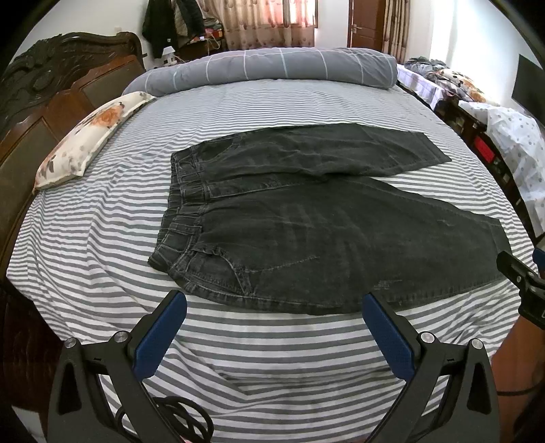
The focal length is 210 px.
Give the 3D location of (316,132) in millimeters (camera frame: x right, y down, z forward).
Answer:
(106, -243, 473)

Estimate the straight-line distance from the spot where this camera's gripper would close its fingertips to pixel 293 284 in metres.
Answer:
0.143

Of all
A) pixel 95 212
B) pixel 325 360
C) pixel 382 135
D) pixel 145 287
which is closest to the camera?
pixel 325 360

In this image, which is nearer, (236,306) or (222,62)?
(236,306)

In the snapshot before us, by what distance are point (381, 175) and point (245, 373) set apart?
42.1 centimetres

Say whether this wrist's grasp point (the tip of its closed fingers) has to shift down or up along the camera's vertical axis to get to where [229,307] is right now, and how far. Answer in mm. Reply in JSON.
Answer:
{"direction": "down", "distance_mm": 65}

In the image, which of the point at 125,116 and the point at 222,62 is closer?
the point at 125,116

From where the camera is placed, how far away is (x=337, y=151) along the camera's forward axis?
16.43 inches

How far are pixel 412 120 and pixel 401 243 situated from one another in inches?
24.87

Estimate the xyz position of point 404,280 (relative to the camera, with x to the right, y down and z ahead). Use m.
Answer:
(0.196, 0.075, 0.264)

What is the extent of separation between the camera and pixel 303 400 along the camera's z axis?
0.192m

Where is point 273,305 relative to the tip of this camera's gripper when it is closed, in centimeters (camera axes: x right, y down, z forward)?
(0.1, 6.0, 12.3)

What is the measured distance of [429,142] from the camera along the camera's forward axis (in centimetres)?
49.8

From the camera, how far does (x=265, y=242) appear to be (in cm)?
30.0

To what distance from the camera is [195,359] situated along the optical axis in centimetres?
22.2

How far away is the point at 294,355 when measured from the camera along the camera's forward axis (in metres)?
0.230

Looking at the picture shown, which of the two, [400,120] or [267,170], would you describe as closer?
[267,170]

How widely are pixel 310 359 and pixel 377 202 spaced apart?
27.8cm

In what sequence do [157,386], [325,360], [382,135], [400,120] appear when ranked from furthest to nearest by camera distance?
[400,120] → [382,135] → [325,360] → [157,386]

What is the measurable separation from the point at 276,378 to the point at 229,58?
1.196m

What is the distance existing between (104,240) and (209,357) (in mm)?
299

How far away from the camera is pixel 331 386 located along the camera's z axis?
20.3 centimetres

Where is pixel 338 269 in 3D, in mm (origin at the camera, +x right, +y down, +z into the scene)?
(90, 53, 277)

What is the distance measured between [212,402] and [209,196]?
317 millimetres

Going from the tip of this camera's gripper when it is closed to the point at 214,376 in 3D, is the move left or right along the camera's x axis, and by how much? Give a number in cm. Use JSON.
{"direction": "left", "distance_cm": 7.6}

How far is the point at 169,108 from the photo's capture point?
0.665 meters

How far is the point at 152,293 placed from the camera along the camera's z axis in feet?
0.860
